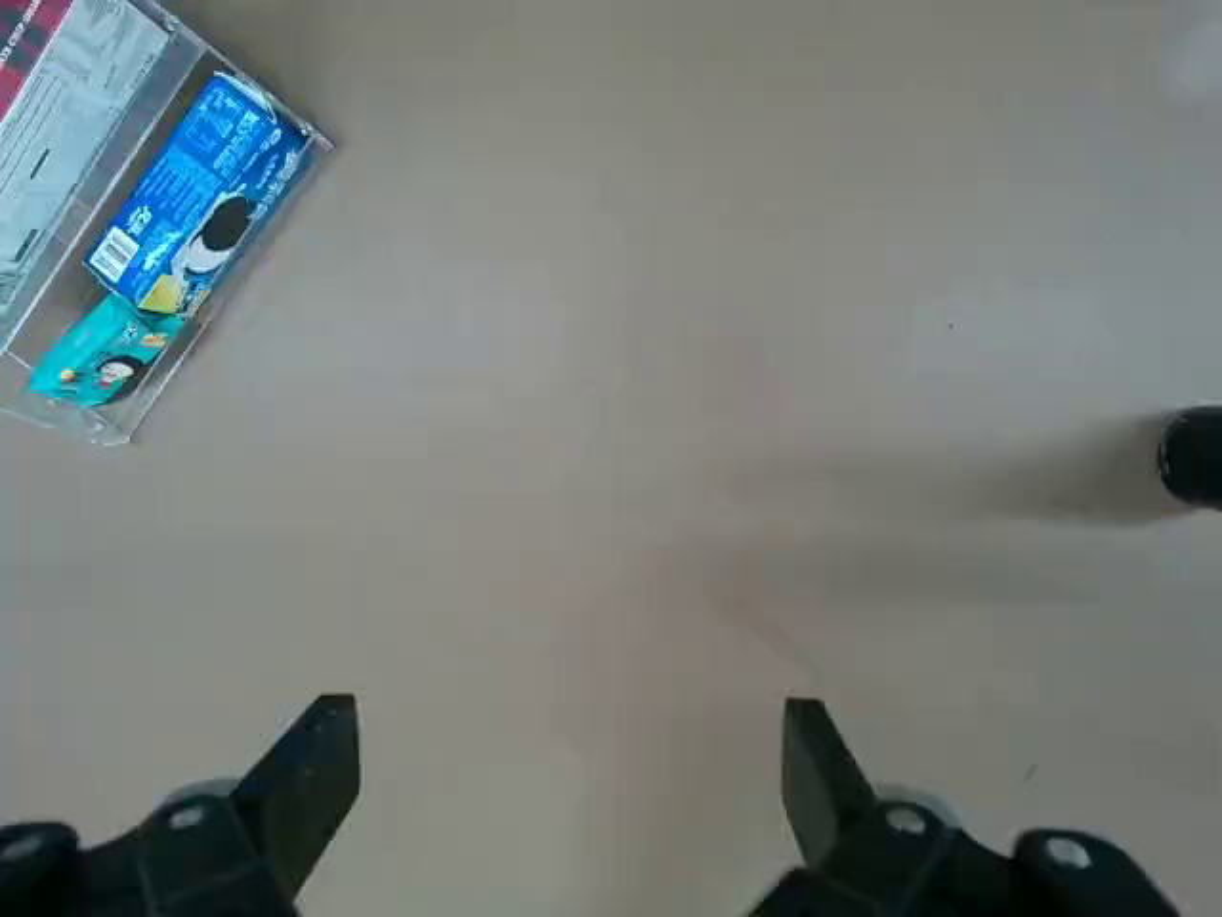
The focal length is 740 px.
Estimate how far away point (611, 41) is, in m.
0.589
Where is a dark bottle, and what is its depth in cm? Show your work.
Pixel: (1192, 461)
Edge pixels: (1188, 407), (1188, 505)
Apparent size = 505 - 407 = 98 px
Actual size ≈ 8.0 cm
Distance = focal length * actual size / apparent size = 740 * 8.0 / 98 = 60.4 cm
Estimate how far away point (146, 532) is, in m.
0.642
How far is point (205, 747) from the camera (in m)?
0.663
